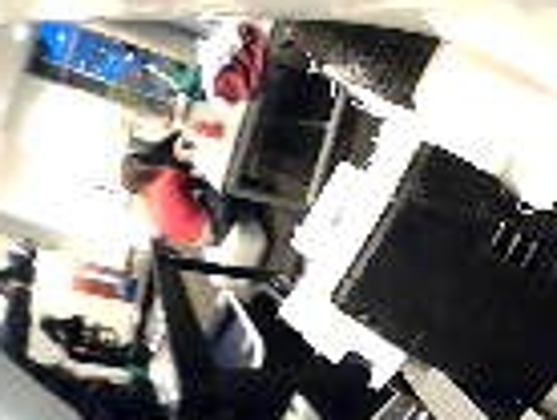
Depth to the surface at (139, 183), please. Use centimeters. Approximately 177.6 centimeters.
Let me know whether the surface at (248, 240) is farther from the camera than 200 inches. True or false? False.
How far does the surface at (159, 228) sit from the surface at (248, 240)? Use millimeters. Approximately 564 millimeters.
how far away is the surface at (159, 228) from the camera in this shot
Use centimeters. Approximately 178.9 centimeters.
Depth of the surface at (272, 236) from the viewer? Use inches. Approximately 82.0 inches.
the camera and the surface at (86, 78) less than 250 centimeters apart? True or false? False.
